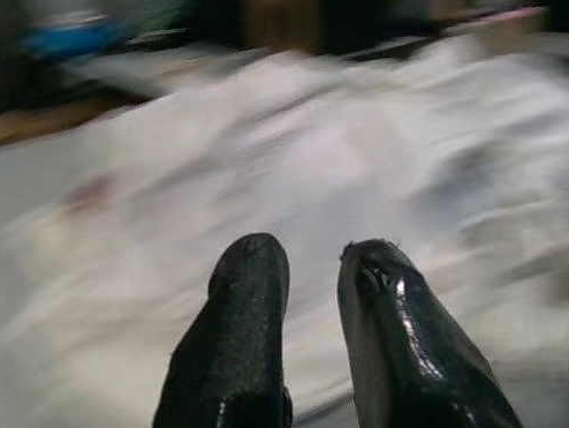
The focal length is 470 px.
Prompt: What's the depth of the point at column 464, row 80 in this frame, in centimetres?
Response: 34.6 cm

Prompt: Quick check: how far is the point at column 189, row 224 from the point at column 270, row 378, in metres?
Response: 0.189 m

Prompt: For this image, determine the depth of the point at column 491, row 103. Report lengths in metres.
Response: 0.328 m

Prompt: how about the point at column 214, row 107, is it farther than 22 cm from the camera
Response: Yes

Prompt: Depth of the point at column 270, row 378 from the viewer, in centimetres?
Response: 6.0 cm

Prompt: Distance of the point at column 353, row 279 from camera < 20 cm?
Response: Yes

